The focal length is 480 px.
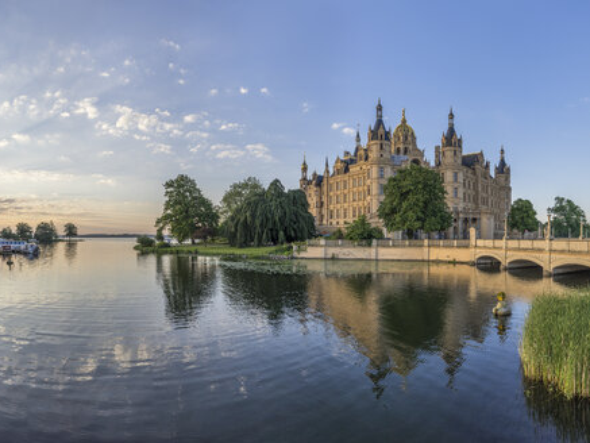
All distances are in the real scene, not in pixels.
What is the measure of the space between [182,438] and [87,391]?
4.60 meters

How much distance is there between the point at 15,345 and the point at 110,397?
8657mm

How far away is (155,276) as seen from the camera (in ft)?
162

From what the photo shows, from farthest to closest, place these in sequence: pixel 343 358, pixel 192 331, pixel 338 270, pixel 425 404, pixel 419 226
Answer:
1. pixel 419 226
2. pixel 338 270
3. pixel 192 331
4. pixel 343 358
5. pixel 425 404

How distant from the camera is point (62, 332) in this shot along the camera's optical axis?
22386mm

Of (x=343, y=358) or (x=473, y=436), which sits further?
(x=343, y=358)

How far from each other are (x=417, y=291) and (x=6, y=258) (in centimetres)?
6550

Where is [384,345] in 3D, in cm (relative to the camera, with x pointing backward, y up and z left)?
(-1796, -475, -345)

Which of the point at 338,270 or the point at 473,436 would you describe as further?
the point at 338,270

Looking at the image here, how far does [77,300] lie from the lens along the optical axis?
32.5 metres

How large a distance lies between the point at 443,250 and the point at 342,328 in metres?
40.1

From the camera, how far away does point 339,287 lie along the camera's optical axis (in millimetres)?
36808

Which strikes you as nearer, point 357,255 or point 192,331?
point 192,331

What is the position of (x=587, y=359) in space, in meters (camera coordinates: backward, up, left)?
(-10.02, -3.28, -6.83)

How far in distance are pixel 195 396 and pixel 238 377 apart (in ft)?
5.90

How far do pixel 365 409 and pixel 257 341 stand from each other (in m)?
8.66

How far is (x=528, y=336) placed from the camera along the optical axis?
41.4 ft

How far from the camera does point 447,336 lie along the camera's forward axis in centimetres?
1861

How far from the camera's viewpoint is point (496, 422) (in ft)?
32.9

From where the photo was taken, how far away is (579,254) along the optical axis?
33.7 meters

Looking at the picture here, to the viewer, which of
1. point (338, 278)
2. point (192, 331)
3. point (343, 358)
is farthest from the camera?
point (338, 278)

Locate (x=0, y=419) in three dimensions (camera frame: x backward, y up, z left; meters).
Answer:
(-12.44, -4.48, 6.44)

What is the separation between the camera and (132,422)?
1174cm
